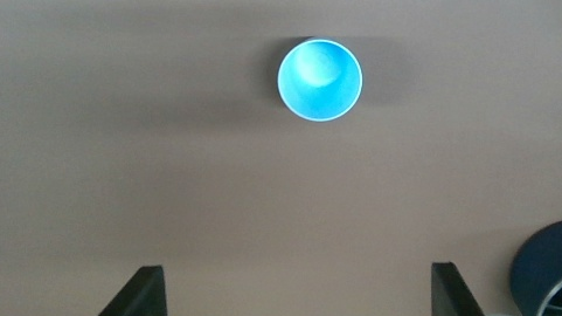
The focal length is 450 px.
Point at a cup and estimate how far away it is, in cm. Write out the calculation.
Position in the image: (320, 79)
Edges: (278, 79), (361, 79)
Size in pixels = 361 - 278 = 83 px
Real size: about 8.2 cm
Depth = focal length * real size / size in pixels = 450 * 8.2 / 83 = 44.5 cm
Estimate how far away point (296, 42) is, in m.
0.483
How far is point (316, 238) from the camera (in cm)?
55.7
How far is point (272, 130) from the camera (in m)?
0.513
